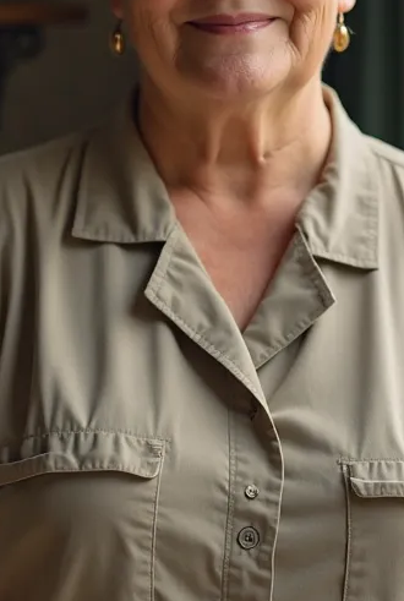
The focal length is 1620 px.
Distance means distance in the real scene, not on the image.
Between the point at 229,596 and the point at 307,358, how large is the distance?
25cm

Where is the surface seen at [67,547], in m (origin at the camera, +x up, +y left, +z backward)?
(-0.24, 0.13, -1.58)

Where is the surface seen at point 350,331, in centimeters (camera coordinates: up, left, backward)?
(-3, -15, -166)

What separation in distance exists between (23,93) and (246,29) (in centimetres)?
124

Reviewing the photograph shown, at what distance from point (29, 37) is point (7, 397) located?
121 cm

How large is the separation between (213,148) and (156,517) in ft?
1.33

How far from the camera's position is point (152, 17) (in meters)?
1.66

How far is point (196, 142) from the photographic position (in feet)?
5.70

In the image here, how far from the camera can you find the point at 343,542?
1.59 meters

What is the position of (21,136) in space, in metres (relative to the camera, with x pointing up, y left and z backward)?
(0.29, 0.32, -2.83)

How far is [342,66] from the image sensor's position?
2105 mm

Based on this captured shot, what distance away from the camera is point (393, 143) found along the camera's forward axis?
2002 millimetres

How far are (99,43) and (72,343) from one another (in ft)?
4.30

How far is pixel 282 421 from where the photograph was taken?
5.26 ft

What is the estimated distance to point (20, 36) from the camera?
2715 mm

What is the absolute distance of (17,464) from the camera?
1.60 metres

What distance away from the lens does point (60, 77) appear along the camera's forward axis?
2841 millimetres

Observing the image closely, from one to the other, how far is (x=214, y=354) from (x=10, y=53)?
49.5 inches
